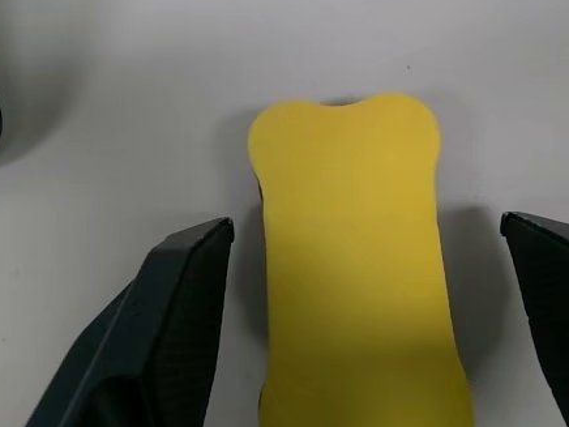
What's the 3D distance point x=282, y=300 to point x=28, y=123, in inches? 2.5 in
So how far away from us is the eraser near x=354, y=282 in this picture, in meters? 0.091 m
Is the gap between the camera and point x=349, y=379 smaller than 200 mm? yep
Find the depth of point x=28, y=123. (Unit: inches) 4.2 in
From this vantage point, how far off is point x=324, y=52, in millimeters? 110 mm
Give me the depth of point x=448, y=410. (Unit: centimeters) 8.6 cm
